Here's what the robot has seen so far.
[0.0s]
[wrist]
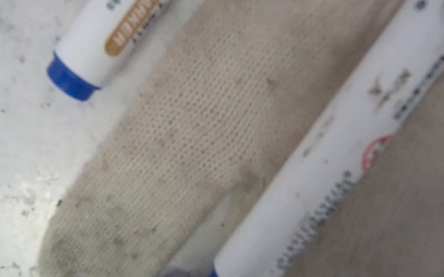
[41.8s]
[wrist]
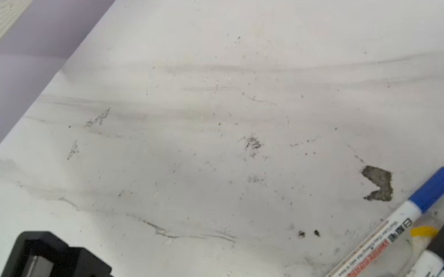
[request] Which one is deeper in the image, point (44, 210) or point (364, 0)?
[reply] point (44, 210)
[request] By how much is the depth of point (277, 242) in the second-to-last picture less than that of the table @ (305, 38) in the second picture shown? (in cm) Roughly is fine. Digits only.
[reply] 33
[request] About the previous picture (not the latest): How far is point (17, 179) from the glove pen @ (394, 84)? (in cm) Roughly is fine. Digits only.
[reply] 10
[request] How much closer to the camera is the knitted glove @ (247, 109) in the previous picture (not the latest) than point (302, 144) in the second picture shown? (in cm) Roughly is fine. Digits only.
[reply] 27
